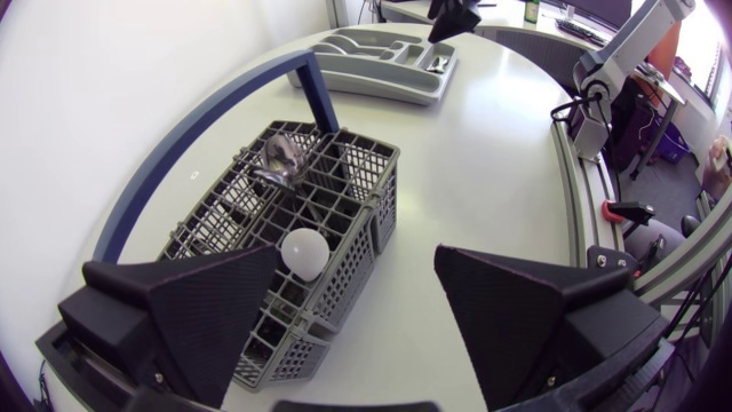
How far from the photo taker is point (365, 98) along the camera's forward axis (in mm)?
487

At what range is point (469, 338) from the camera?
0.240 feet

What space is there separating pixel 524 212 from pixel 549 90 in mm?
395

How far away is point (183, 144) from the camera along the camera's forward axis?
110 mm

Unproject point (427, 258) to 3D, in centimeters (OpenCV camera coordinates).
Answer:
(8.1, 8.0, 27.6)

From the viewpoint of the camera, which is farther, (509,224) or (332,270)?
(509,224)

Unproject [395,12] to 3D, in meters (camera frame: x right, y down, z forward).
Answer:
(0.203, -0.888, 1.093)

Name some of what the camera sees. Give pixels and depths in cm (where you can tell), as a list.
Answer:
- spoon (280,160): 20.0 cm
- basket (239,223)
- white utensil (304,248): 13.7 cm

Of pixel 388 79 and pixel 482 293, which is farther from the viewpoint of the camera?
pixel 388 79

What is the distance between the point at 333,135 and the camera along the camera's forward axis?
238 millimetres

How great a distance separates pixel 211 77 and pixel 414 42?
0.610m

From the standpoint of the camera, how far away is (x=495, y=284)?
63 mm

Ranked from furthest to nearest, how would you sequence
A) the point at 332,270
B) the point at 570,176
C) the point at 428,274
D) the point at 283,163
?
the point at 570,176 > the point at 428,274 > the point at 283,163 > the point at 332,270

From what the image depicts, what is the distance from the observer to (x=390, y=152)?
0.221m

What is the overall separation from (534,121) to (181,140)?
526 millimetres

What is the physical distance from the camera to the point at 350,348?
0.735 feet

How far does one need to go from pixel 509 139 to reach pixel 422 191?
0.195 m

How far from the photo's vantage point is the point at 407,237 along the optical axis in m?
0.295
